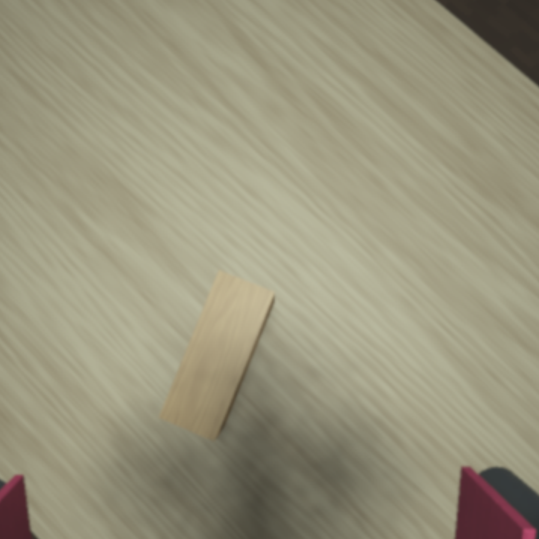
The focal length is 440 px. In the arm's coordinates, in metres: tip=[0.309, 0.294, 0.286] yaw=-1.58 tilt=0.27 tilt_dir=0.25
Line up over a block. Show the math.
Block: pixel (218, 356)
Spot straight below the gripper: (264, 398)
Gap right in the picture ≈ -0.030 m
Gap up in the picture ≈ 0.036 m
Picture right, in the arm's axes = (cos(yaw), sin(yaw)) = (cos(-1.58), sin(-1.58)) = (-0.009, -1.000)
Picture up, in the arm's axes = (-sin(yaw), cos(yaw)) = (1.000, -0.009)
Move = gap right × picture right + gap up × picture up = -0.030 × (-0.009, -1.000) + 0.036 × (1.000, -0.009) = (0.036, 0.030) m
New position = tip + move = (0.309, 0.294) + (0.036, 0.030) = (0.345, 0.324) m
Length of the move = √(0.036² + 0.030²) = 0.047 m
Lined up before the move (within 0.02 m)? 0.047 ≥ 0.02, so no
